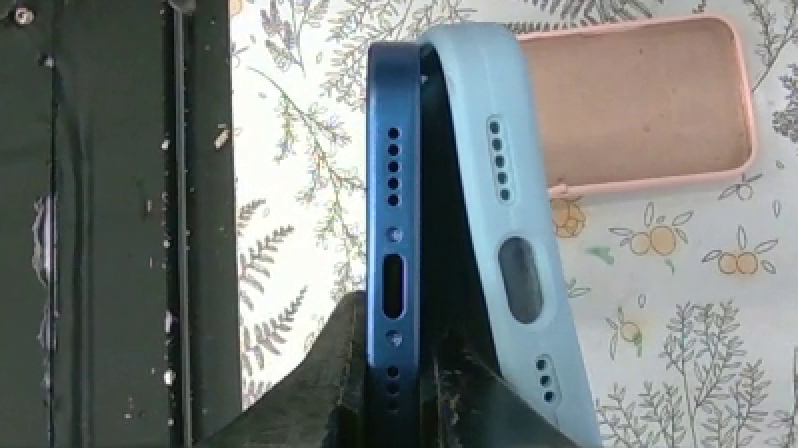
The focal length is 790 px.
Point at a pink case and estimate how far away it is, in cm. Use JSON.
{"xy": [643, 103], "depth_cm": 35.3}
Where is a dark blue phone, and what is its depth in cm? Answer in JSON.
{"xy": [395, 83], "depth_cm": 10.9}
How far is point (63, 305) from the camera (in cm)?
38.2
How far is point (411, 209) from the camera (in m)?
0.106
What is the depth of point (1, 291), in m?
0.387
